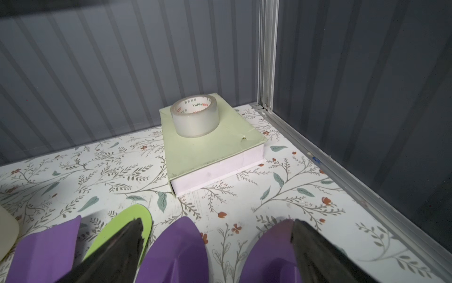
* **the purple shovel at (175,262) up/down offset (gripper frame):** Down 9.4 cm
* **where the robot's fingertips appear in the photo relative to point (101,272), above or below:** Above
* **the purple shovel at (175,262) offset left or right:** Left 4.7 cm
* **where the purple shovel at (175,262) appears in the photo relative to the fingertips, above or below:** Below
